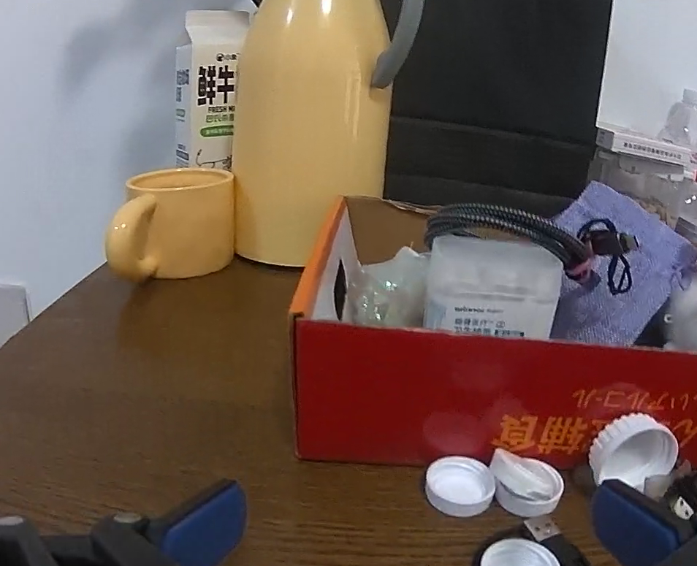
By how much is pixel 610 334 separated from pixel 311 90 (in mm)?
290

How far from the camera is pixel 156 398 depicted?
28.1cm

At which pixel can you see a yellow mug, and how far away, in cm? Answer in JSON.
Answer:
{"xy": [174, 221], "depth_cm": 42.4}

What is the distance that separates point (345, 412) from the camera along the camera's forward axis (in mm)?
224

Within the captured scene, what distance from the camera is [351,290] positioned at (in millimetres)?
364

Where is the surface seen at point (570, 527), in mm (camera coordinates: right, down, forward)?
(91, 102, 198)

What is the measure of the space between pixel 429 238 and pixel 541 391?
10.8 cm

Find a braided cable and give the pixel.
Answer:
(506,228)

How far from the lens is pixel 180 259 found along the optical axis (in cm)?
43.6

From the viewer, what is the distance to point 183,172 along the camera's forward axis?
1.617ft

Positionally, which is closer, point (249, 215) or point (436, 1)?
point (249, 215)

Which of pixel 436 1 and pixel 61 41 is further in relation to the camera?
pixel 61 41

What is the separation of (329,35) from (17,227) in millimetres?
654

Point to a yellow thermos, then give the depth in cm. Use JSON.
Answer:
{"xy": [316, 97], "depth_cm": 42.3}

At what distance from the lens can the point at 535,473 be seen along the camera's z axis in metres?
0.211

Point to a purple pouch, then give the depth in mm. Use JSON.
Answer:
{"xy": [608, 315], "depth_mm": 302}

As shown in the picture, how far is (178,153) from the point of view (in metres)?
0.560

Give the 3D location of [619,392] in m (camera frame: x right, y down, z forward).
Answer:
(0.116, 0.045, 0.210)

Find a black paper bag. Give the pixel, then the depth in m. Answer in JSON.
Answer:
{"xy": [499, 82], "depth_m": 0.541}

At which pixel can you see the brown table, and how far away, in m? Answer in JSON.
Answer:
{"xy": [82, 433], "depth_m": 0.248}

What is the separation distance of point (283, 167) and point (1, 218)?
0.628 m

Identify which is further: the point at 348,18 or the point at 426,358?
the point at 348,18

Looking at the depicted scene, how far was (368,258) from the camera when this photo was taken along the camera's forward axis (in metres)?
0.436
